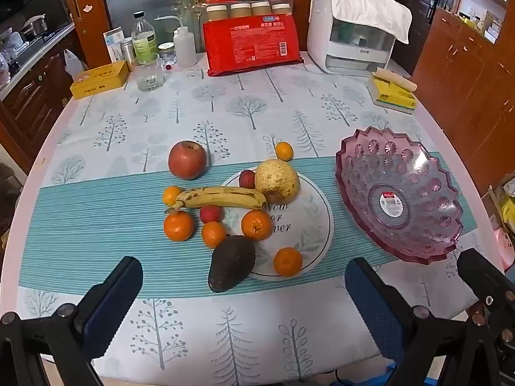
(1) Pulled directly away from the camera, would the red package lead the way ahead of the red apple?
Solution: yes
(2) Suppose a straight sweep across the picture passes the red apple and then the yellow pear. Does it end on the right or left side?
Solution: right
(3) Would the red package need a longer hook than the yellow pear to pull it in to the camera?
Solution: yes
